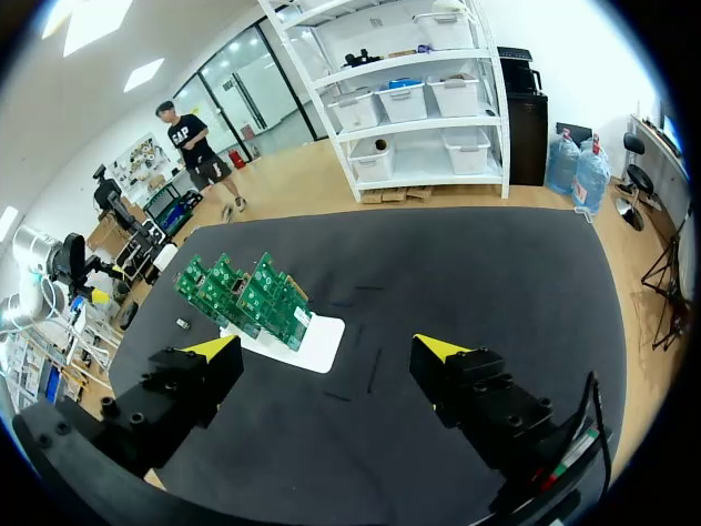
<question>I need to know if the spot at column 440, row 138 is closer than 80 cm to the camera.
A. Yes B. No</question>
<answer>B. No</answer>
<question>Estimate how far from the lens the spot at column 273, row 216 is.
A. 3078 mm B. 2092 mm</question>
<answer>B. 2092 mm</answer>
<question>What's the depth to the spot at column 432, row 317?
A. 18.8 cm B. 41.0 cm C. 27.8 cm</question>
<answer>C. 27.8 cm</answer>
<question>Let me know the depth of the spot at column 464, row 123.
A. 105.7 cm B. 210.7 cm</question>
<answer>A. 105.7 cm</answer>
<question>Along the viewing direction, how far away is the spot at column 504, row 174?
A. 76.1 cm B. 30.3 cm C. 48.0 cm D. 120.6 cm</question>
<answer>D. 120.6 cm</answer>
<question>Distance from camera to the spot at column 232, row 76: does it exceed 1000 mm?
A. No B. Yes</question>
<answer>B. Yes</answer>
